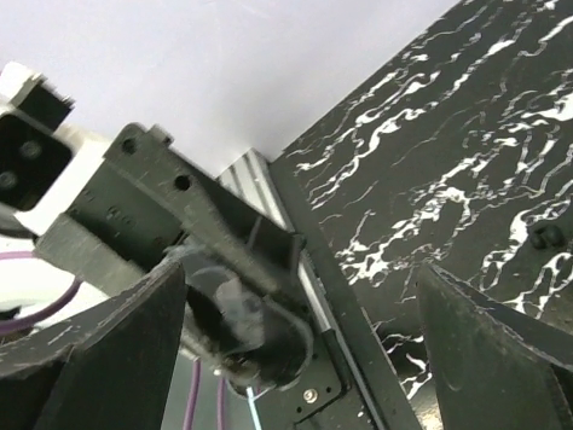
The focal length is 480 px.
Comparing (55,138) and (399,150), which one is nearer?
(55,138)

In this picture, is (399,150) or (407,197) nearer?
(407,197)

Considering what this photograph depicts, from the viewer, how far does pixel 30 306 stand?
46.5 centimetres

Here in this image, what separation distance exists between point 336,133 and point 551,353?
1.938ft

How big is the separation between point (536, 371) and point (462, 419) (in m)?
0.042

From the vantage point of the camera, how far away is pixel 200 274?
0.157 metres

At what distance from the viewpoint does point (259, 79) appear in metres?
0.666

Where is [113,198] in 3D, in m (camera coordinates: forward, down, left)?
(0.229, -0.008, 0.083)

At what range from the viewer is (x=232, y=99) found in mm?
678

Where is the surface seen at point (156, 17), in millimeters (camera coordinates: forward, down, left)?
(569, -237, 156)

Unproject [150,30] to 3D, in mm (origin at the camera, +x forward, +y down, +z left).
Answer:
(579, -225, 166)

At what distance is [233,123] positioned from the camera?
0.707 m

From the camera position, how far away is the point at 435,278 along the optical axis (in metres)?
0.128

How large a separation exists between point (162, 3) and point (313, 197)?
0.980 ft

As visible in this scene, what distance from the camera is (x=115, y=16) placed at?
55.6 centimetres

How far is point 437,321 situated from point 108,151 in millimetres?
163

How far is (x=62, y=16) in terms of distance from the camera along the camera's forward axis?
541mm

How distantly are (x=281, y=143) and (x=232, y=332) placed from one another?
24.66 inches

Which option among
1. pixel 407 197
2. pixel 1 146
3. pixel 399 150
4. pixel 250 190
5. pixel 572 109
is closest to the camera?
pixel 1 146

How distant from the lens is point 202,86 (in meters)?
0.651

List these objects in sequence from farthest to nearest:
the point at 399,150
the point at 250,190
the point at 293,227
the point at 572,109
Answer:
the point at 250,190, the point at 293,227, the point at 399,150, the point at 572,109

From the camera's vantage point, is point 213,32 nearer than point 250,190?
Yes

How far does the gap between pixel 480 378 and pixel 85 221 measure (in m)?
0.193
